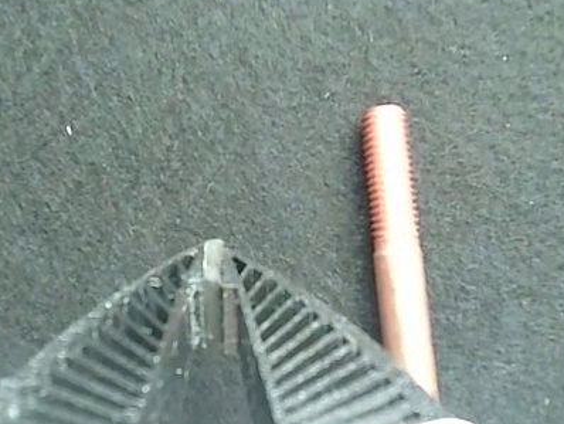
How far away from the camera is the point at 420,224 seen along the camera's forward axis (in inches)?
5.30

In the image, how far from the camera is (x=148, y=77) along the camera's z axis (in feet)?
0.451

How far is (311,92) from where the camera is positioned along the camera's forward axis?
5.30 inches

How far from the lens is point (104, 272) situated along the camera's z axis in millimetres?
140

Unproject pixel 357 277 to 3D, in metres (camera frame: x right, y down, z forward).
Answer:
(0.016, 0.013, 0.136)

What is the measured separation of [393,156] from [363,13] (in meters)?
0.031

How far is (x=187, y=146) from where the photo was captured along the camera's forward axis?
5.42 inches

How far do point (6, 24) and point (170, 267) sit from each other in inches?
2.72

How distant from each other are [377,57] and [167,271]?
0.201ft

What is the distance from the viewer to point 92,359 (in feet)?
0.309

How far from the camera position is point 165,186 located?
0.138 meters

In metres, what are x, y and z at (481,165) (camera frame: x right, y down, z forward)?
(0.041, -0.010, 0.133)

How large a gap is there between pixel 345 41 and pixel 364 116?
0.054 ft

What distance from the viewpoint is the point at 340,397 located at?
0.089m

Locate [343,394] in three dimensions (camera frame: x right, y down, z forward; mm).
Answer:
(8, 24, 89)

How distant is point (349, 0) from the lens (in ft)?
0.434

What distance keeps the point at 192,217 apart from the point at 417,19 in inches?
2.49

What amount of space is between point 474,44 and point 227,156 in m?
0.056
